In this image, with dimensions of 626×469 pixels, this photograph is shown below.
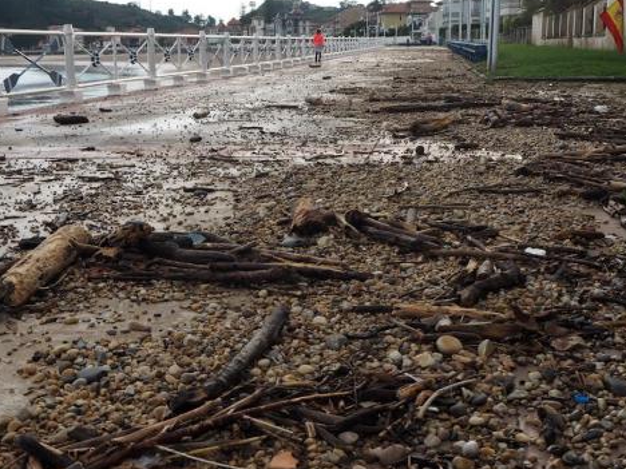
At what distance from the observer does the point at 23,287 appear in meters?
3.81

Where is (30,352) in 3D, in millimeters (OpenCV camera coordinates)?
(-1114, 464, 3279)

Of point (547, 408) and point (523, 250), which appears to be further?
point (523, 250)

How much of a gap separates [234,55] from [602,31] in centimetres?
2257

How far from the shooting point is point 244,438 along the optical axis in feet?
8.69

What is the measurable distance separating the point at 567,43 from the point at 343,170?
5368 cm

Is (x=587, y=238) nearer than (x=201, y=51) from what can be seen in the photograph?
Yes

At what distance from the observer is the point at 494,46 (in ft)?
86.6

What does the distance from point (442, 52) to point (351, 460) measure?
224 ft

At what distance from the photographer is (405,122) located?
475 inches

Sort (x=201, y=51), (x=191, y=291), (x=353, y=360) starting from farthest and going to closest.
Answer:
(x=201, y=51), (x=191, y=291), (x=353, y=360)

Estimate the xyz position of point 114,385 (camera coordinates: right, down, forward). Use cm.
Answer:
(-71, 54, 299)

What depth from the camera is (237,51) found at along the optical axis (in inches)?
1356

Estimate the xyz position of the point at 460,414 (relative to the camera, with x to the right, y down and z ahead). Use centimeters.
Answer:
(48, 59, 284)

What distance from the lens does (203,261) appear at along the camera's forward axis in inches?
171

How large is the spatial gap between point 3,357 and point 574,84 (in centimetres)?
1839

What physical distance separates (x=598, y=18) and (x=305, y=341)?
48.5 metres

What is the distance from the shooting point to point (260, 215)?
5.61 m

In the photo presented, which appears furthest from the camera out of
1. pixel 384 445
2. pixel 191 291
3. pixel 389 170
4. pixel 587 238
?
pixel 389 170

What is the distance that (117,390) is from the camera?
2959 mm

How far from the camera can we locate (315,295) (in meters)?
3.97

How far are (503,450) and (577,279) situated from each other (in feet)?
5.86

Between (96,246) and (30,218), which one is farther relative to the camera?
(30,218)
